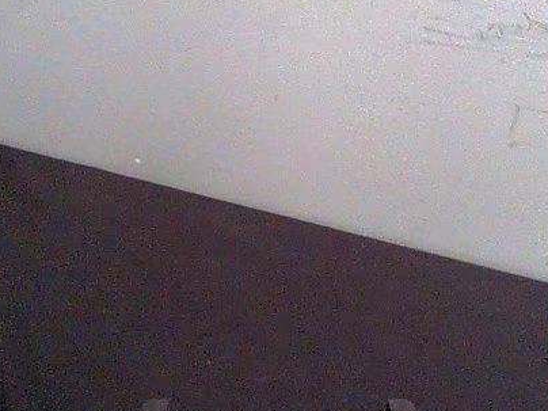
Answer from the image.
- range to the spot at pixel x=95, y=406: 24.0cm
- larger camera distance the spot at pixel x=46, y=82 or the spot at pixel x=6, y=271: the spot at pixel x=46, y=82
- measured depth of the spot at pixel x=49, y=22: 38.4cm
- lens-to-spot at pixel x=126, y=92 distance: 39.7cm
- the spot at pixel x=307, y=144 depth from viewpoint: 38.4cm
- the spot at pixel x=395, y=179 observed depth: 38.2cm
